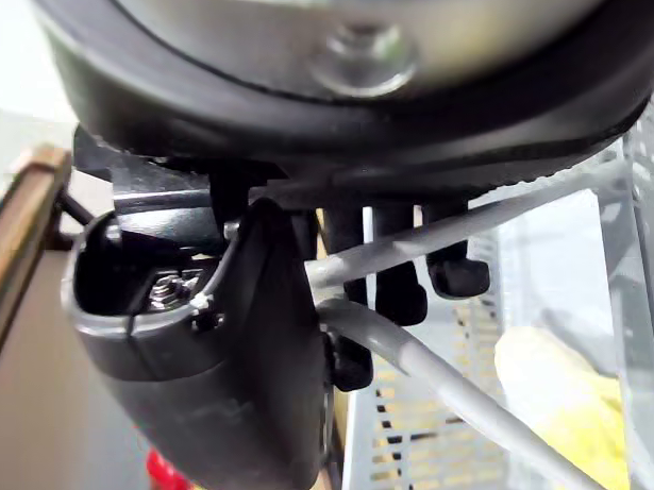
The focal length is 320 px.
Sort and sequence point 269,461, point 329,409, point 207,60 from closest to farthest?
point 207,60 → point 269,461 → point 329,409

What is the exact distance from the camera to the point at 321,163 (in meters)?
0.058

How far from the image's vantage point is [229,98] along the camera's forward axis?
0.048 m

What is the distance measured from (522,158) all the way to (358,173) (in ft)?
0.103

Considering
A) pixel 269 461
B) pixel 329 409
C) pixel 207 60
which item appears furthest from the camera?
pixel 329 409

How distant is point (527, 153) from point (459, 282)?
0.074 meters

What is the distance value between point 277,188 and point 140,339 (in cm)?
4.0

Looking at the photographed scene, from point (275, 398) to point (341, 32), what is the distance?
62mm

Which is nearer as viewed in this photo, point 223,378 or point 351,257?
point 223,378

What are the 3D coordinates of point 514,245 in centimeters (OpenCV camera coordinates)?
(21.7, 0.0, 37.0)

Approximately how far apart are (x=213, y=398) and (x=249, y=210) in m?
0.033

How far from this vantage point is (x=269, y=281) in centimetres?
6.2

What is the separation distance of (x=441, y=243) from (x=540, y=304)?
291 millimetres

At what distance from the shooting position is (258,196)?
0.078 meters

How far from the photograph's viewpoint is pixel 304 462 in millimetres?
74

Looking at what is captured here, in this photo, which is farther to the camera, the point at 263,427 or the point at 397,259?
the point at 397,259

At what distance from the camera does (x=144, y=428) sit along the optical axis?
5.9cm

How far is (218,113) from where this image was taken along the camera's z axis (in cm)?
4.9

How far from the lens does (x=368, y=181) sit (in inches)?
2.61

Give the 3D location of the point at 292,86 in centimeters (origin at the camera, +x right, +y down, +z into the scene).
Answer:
(-0.5, -2.4, 4.8)

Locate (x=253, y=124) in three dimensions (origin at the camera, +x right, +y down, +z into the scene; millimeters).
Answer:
(-11, -19, 50)

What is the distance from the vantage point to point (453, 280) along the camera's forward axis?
0.125 meters

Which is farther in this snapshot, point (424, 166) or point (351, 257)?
point (351, 257)
